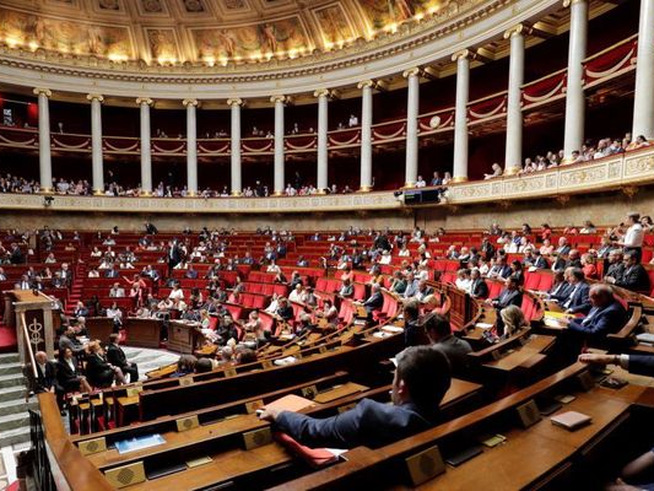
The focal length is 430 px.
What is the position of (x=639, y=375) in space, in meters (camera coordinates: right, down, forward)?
(1.75, 0.72, 2.41)

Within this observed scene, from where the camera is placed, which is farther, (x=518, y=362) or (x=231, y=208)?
(x=231, y=208)

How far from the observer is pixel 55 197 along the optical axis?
67.7 feet

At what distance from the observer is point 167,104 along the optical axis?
24.7 metres

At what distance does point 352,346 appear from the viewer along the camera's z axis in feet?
13.9

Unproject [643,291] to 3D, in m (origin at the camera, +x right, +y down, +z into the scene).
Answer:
(4.29, 0.62, 5.87)

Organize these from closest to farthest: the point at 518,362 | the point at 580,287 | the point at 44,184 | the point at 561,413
the point at 561,413
the point at 518,362
the point at 580,287
the point at 44,184

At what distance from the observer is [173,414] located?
3.01 metres

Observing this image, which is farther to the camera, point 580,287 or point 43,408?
point 580,287

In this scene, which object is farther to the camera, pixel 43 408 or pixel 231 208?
pixel 231 208

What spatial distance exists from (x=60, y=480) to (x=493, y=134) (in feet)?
65.2

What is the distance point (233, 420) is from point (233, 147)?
2188cm

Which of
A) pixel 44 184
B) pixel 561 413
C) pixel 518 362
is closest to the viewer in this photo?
pixel 561 413

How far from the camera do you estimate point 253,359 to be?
4603 millimetres

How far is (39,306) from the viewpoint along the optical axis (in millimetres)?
8203

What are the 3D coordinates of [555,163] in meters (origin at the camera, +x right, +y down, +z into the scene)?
(6.71, -2.40, 12.73)

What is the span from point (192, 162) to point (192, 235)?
415 centimetres

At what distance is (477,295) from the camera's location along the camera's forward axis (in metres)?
7.66

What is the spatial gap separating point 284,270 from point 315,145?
9.40 metres

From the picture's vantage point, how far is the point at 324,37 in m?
21.1

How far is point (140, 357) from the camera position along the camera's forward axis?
34.5 feet

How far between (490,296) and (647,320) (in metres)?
3.97

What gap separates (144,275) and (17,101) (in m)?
15.3
